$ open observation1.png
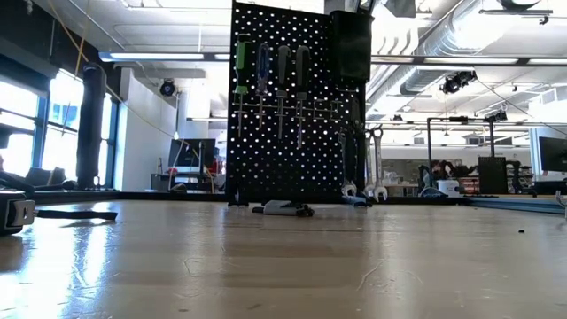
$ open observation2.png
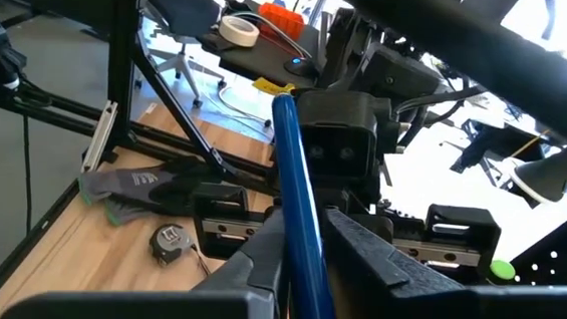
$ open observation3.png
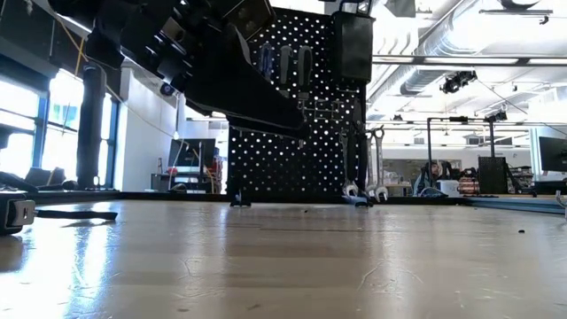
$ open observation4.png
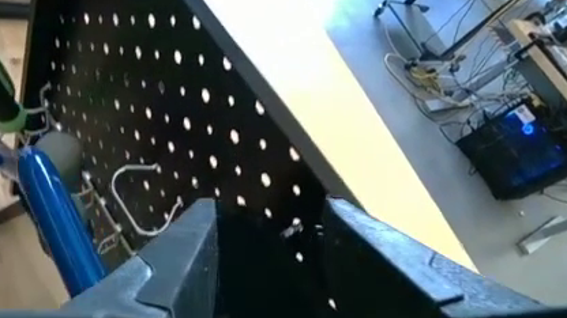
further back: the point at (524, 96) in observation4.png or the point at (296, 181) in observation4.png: point at (524, 96) in observation4.png
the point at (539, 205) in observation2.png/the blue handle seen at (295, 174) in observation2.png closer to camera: blue handle seen at (295, 174) in observation2.png
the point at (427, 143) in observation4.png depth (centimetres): 275
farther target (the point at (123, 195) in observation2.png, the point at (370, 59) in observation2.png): point at (123, 195) in observation2.png
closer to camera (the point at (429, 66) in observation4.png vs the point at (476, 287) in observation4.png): point at (476, 287) in observation4.png
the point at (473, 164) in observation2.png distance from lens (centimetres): 261
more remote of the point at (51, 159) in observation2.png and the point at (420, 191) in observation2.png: point at (51, 159) in observation2.png
